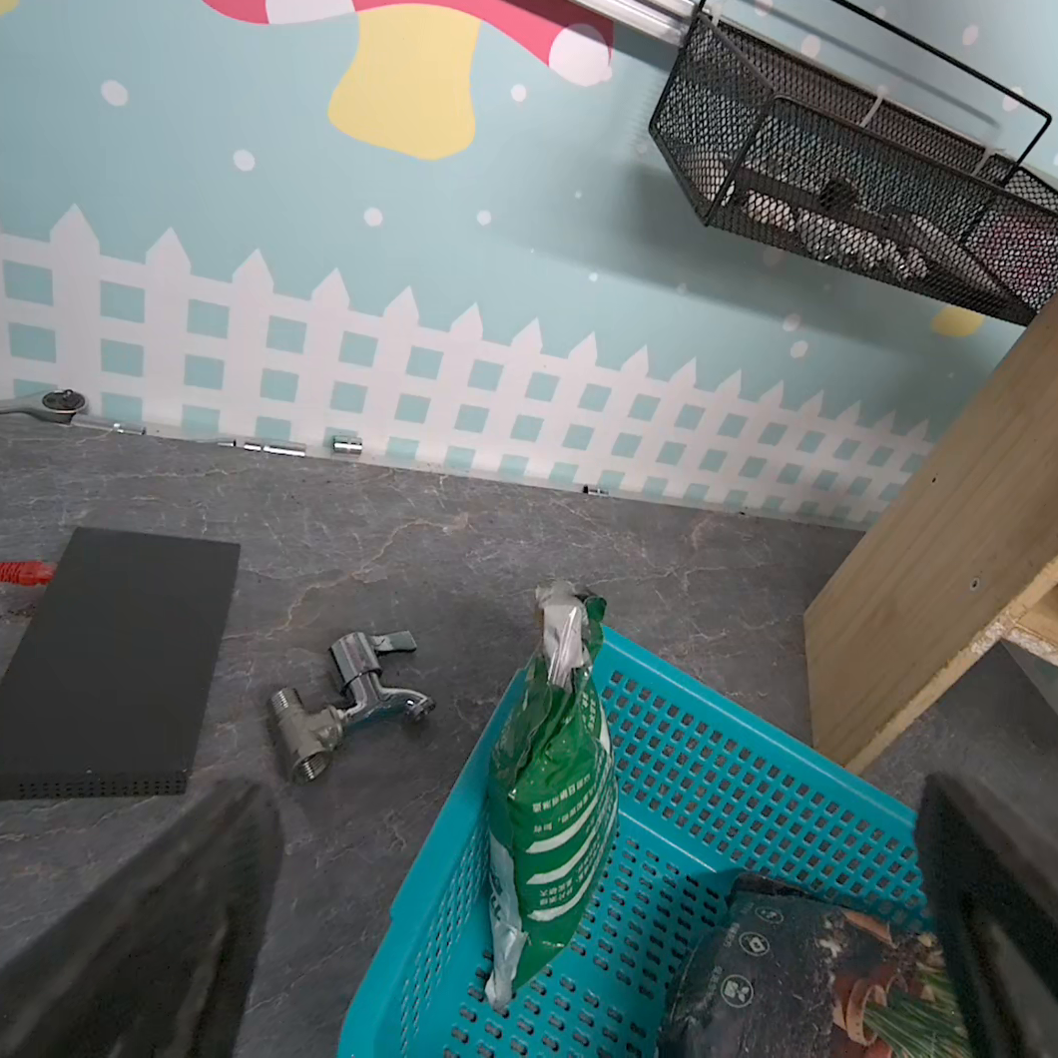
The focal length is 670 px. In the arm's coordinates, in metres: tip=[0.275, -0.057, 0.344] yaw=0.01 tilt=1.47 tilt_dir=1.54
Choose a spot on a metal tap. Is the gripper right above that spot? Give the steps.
Metal tap: pixel (346, 701)
Spot straight below the gripper: below the picture
Gap right in the picture ≈ -0.055 m
Gap up in the picture ≈ 0.238 m
Picture right, in the arm's axes = (cos(yaw), sin(yaw)) = (cos(0.01), sin(0.01)) = (1.000, 0.010)
Picture up, in the arm's axes = (-sin(yaw), cos(yaw)) = (-0.010, 1.000)
Move = gap right * picture right + gap up * picture up = -0.055 * (1.000, 0.010) + 0.238 * (-0.010, 1.000) = (-0.057, 0.237) m
Goal = tip + move = (0.275, -0.057) + (-0.057, 0.237) = (0.218, 0.180) m
Distance to move = sqrt((-0.057)^2 + 0.237^2) = 0.244 m
Lined up (within 0.02 m)? 0.244 >= 0.02, so no
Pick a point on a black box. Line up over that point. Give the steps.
Black box: pixel (107, 671)
Spot straight below the gripper: below the picture
Gap right in the picture ≈ -0.186 m
Gap up in the picture ≈ 0.205 m
Picture right, in the arm's axes = (cos(yaw), sin(yaw)) = (cos(0.01), sin(0.01)) = (1.000, 0.010)
Picture up, in the arm's axes = (-sin(yaw), cos(yaw)) = (-0.010, 1.000)
Move = gap right * picture right + gap up * picture up = -0.186 * (1.000, 0.010) + 0.205 * (-0.010, 1.000) = (-0.188, 0.203) m
Goal = tip + move = (0.275, -0.057) + (-0.188, 0.203) = (0.087, 0.146) m
Distance to move = sqrt((-0.188)^2 + 0.203^2) = 0.277 m
Lined up before the move (within 0.02 m)? 0.277 >= 0.02, so no
